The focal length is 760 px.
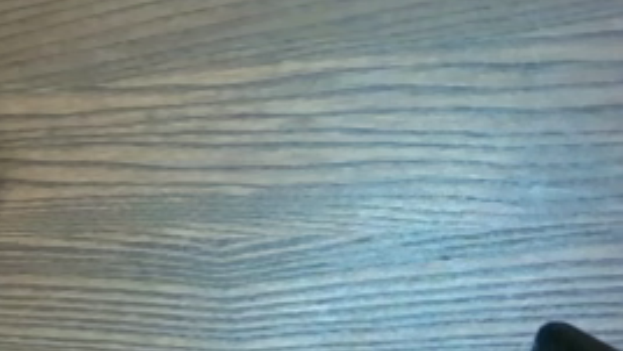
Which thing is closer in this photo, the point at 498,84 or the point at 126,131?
the point at 498,84

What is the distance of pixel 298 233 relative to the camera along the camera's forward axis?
0.302 meters

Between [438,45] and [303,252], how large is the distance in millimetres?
97

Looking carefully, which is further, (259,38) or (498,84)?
(259,38)

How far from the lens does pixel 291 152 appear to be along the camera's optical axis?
0.310 m

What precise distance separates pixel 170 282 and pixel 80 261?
1.67 inches

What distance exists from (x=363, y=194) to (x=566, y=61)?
8.9 centimetres

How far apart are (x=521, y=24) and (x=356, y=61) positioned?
2.48 inches

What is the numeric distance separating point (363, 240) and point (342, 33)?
85 millimetres

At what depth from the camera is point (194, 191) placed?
0.314 meters

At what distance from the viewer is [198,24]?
33.0cm

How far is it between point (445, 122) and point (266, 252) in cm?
8.5

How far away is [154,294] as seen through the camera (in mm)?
308

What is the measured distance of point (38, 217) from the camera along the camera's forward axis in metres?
0.325

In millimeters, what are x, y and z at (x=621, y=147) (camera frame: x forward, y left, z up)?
(288, -106, 11)

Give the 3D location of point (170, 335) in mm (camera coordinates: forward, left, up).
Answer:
(303, 56, -63)

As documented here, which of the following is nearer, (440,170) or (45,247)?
(440,170)

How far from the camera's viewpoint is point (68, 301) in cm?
31.4

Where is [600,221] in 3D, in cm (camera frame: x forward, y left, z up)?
(28.5, -9.6, -1.4)

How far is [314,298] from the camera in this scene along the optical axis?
0.296 meters

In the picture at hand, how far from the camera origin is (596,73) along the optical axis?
0.296 meters
